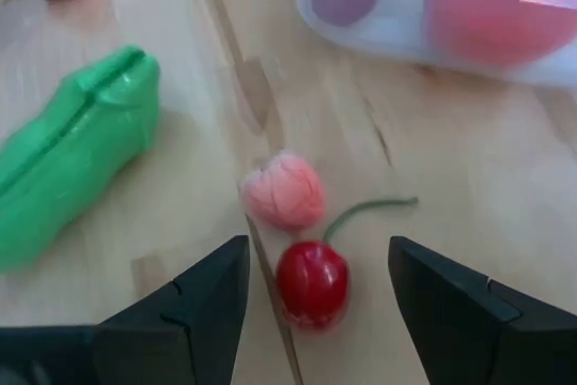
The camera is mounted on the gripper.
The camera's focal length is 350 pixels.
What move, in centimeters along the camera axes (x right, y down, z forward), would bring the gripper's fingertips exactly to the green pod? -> [-8.5, -2.5, -0.4]
